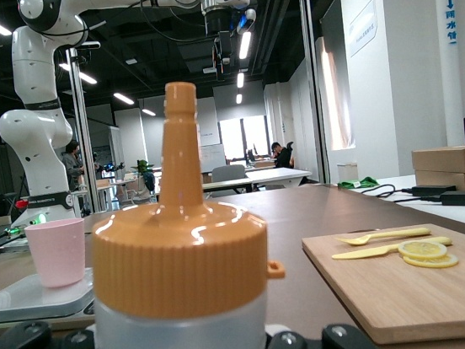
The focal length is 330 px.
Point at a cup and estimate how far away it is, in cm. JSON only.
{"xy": [56, 242], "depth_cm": 42.2}
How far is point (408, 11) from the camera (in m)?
2.636
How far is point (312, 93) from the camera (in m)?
1.542
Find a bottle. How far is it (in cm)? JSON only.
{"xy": [179, 262], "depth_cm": 7.8}
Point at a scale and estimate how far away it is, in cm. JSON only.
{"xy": [66, 307], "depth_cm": 38.2}
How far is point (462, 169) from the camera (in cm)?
89.4
